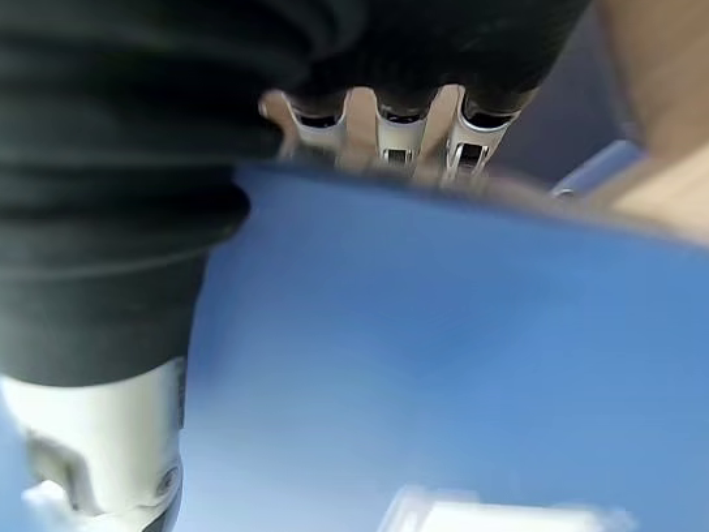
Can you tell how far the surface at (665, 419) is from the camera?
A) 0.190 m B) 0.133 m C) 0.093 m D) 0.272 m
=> C
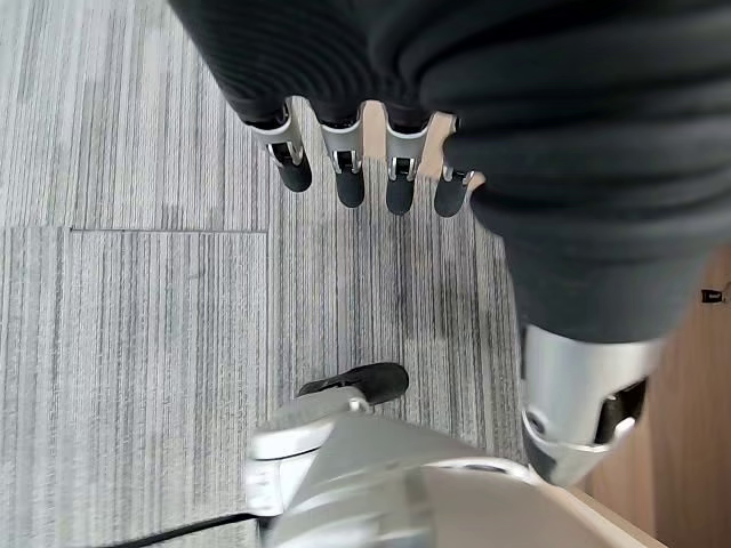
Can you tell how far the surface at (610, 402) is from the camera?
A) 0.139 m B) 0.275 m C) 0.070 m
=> C
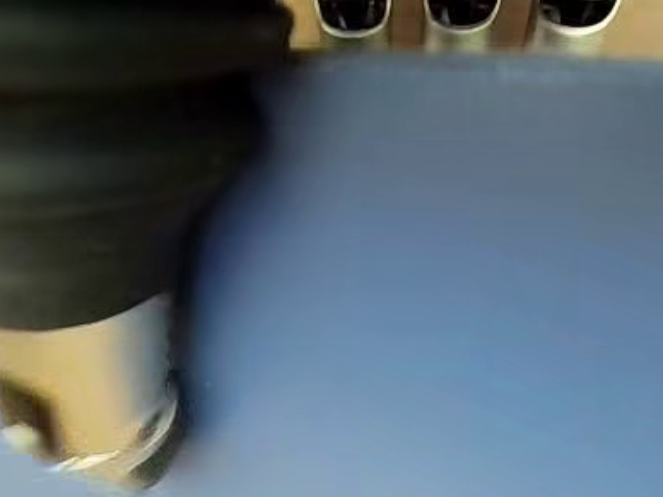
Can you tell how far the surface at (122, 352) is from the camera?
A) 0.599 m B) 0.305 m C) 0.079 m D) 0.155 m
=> C
